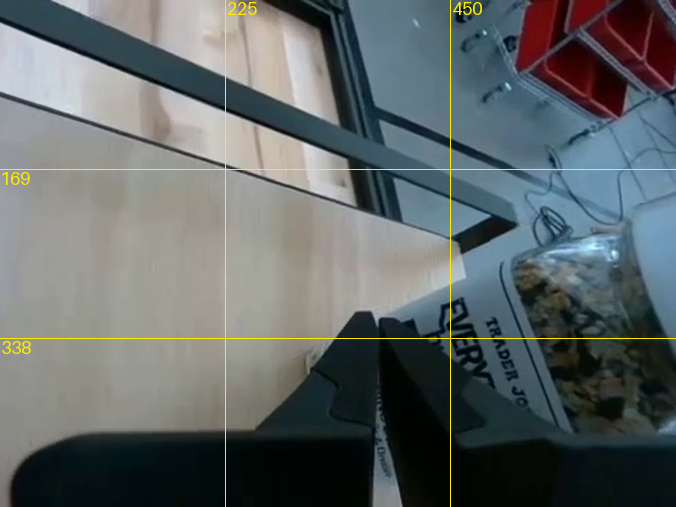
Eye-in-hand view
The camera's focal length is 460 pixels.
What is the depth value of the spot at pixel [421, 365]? ~7.8 centimetres
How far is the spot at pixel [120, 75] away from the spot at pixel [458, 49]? ~286.1 centimetres
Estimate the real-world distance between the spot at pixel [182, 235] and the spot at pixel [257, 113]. ~4.1 centimetres
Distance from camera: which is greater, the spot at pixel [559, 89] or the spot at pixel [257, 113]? the spot at pixel [559, 89]
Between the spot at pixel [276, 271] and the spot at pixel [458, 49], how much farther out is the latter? ~264.5 centimetres
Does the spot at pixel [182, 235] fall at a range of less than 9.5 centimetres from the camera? nope
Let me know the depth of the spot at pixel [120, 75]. ~31.7 centimetres
